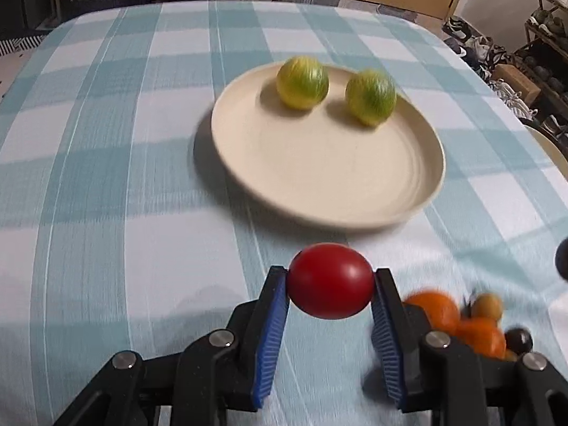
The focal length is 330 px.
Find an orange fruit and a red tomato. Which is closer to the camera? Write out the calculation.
Orange fruit: pixel (443, 314), depth ~ 19.7 cm
Red tomato: pixel (331, 280), depth ~ 11.3 cm
Comparison: 11.3 < 19.7
Answer: red tomato
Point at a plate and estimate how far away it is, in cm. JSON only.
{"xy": [328, 170], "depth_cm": 30.4}
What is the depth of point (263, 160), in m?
0.291
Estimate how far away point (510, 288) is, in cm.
27.1
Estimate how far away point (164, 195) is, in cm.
24.6
